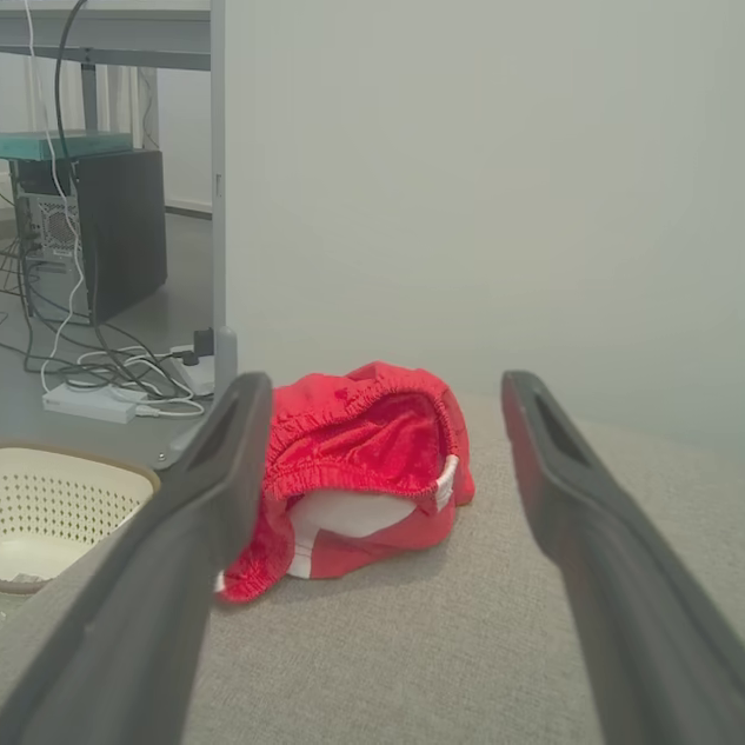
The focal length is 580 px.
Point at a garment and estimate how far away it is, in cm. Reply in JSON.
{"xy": [361, 451], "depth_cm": 30.2}
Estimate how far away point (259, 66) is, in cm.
84.1
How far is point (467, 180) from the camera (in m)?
0.779
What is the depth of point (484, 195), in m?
0.777
